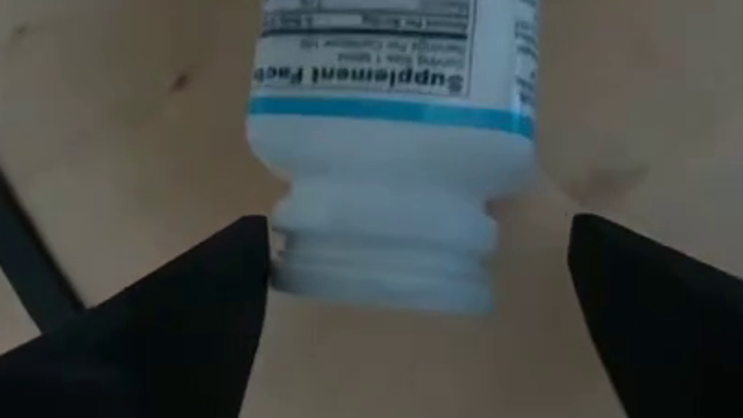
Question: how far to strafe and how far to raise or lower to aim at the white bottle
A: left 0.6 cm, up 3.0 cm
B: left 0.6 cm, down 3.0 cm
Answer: A

